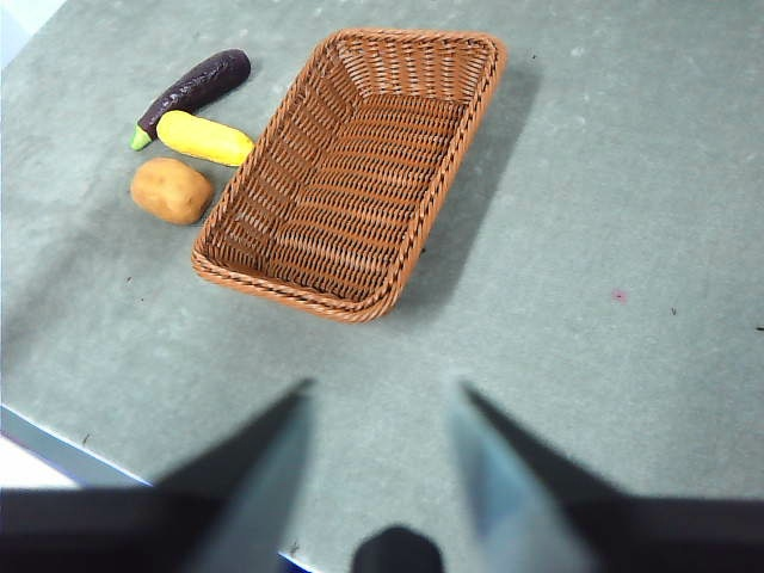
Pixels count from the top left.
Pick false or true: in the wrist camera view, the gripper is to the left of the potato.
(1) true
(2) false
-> (2) false
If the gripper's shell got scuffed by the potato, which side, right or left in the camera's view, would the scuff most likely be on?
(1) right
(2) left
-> (2) left
